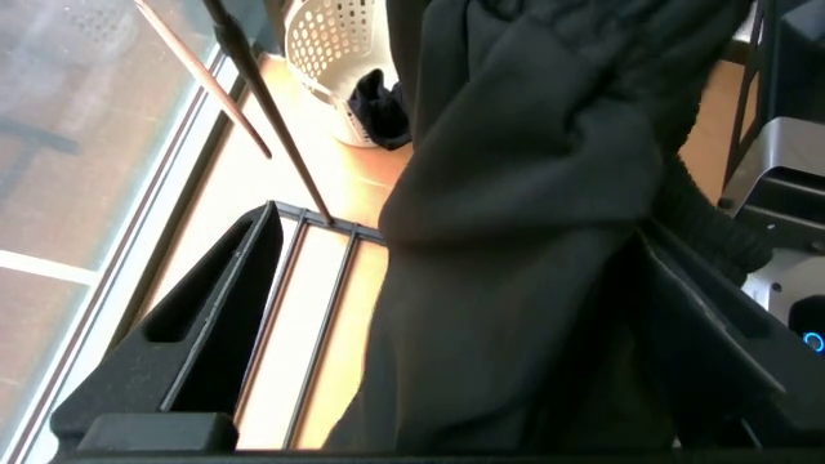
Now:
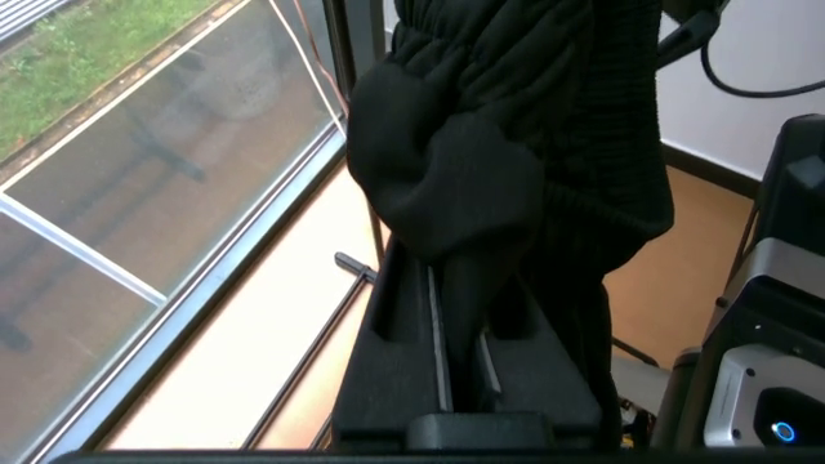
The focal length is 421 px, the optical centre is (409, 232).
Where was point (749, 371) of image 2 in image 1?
[775, 286]
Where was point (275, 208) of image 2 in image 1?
[182, 162]
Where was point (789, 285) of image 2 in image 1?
[808, 172]
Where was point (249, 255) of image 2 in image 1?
[169, 224]
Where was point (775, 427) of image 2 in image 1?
[806, 339]
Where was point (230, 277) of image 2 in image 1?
[154, 254]
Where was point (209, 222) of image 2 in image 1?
[105, 199]
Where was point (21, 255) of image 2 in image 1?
out of view
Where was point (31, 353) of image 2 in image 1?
out of view
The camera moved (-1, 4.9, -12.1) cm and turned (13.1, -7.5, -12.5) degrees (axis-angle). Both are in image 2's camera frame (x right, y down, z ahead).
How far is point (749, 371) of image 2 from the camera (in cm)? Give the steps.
In image 1: (775, 286)
Lens distortion: small
Without the rotation = (775, 286) rotated by (-13.1, 7.5, 12.5) degrees = (888, 511)
Disparity in y = 511 - 371 = 140 px
Pixels from centre = 511 - 232 = 279 px
Depth = (focal length * move down - pixels from centre * move ahead) / disparity = (421 * 4.9 - 279 * (-12.1)) / 140 = (2062.9 - (-3375.9)) / 140 = 5438.8 / 140 = 38.8 cm
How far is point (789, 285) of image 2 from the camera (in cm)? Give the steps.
In image 1: (808, 172)
Lens distortion: small
Without the rotation = (808, 172) rotated by (-13.1, 7.5, 12.5) degrees = (931, 376)
Disparity in x = 931 - 789 = 142 px
Pixels from centre = 931 - 409 = 522 px
Depth = (focal length * move right - pixels from centre * move ahead) / disparity = (421 * (-1) - 522 * (-12.1)) / 142 = (-421 - (-6316.2)) / 142 = 5895.2 / 142 = 41.5 cm
